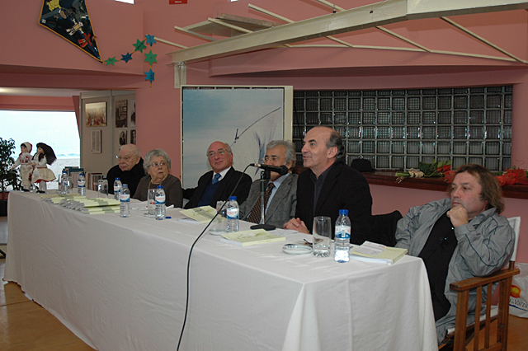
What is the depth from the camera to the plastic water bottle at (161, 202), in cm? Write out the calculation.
Opposite edges: (160, 185), (160, 219)
Actual size across the view ≈ 21.4 cm
Size in pixels = 219 - 185 = 34 px
Focal length ≈ 450 px
Distance = focal length * actual size / size in pixels = 450 * 21.4 / 34 = 283.2 cm
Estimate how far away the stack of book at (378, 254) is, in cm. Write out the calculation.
Opposite edges: (351, 248), (400, 258)
Actual size across the view ≈ 20.5 cm
Size in pixels = sqrt((400 - 351)^2 + (258 - 248)^2) = 50 px
Distance = focal length * actual size / size in pixels = 450 * 20.5 / 50 = 184.5 cm
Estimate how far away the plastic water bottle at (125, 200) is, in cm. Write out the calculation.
Opposite edges: (125, 183), (124, 217)
Actual size across the view ≈ 21.7 cm
Size in pixels = sqrt((125 - 124)^2 + (217 - 183)^2) = 34 px
Distance = focal length * actual size / size in pixels = 450 * 21.7 / 34 = 287.2 cm
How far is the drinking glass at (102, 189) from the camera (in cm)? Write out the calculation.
Opposite edges: (102, 179), (102, 197)
Actual size across the view ≈ 16.4 cm
Size in pixels = 197 - 179 = 18 px
Distance = focal length * actual size / size in pixels = 450 * 16.4 / 18 = 410.0 cm
